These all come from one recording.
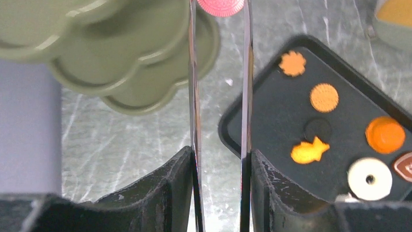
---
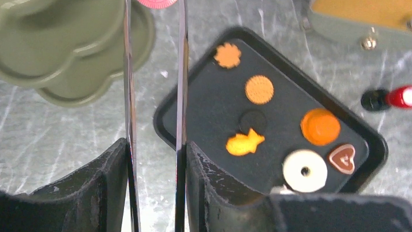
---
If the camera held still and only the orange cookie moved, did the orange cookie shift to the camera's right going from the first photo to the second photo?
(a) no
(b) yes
(a)
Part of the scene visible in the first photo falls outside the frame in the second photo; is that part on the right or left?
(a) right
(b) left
(b)
